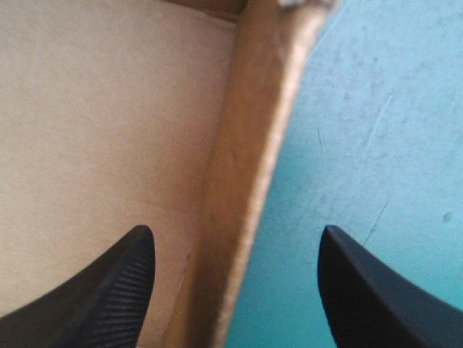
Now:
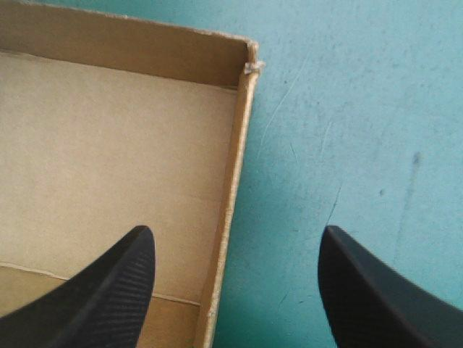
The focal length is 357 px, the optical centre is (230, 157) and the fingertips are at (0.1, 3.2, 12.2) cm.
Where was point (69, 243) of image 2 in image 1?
out of view
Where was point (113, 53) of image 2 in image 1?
out of view
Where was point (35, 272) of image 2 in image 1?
out of view
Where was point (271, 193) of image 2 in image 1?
[277, 206]
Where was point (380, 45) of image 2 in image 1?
out of view
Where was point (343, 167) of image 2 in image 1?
[396, 173]
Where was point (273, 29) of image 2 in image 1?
out of view
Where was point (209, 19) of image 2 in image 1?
out of view
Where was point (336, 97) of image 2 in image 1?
[407, 51]
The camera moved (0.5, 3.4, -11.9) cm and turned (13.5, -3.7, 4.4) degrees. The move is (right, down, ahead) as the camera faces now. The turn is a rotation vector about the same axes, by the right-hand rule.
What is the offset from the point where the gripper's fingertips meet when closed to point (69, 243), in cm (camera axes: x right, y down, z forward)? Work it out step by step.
Same point in image 1: out of view, so can't triangulate
Estimated depth ≈ 28.2 cm
Right of the camera = (x - centre x) * depth / focal length = (69 - 230) * 28.2 / 357 = -12.7 cm
Down from the camera = (y - centre y) * depth / focal length = (243 - 157) * 28.2 / 357 = 6.8 cm
Offset = (right, down, depth) - fingertips = (-12.7, 6.8, 28.2) - (0.1, 3.2, 12.2) = (-12.8, 3.6, 16.0) cm
Would closing now pinch that exact spot? no
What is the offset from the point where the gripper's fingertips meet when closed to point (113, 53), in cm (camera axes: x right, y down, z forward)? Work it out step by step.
Same point in image 1: out of view, so can't triangulate
Estimated depth ≈ 25.4 cm
Right of the camera = (x - centre x) * depth / focal length = (113 - 230) * 25.4 / 357 = -8.3 cm
Down from the camera = (y - centre y) * depth / focal length = (53 - 157) * 25.4 / 357 = -7.4 cm
Offset = (right, down, depth) - fingertips = (-8.3, -7.4, 25.4) - (0.1, 3.2, 12.2) = (-8.4, -10.6, 13.2) cm
Would closing now pinch that exact spot? no
